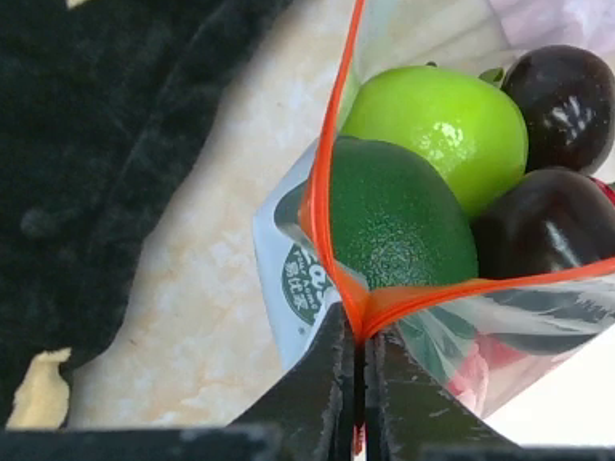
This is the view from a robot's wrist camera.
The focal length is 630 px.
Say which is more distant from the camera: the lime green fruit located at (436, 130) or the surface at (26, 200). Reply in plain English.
From the camera's viewpoint, the farther of the lime green fruit located at (436, 130) and the surface at (26, 200) is the surface at (26, 200).
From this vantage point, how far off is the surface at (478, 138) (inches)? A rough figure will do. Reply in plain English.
In camera coordinates, the surface at (478, 138) has a depth of 8 inches.
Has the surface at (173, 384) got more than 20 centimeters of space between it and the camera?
yes
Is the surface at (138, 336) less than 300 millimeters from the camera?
no
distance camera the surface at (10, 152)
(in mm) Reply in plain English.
From the lens, the surface at (10, 152) is about 319 millimeters away.
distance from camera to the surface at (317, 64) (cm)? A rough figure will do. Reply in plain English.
Along the camera's viewing axis, the surface at (317, 64) is 43 centimeters out.
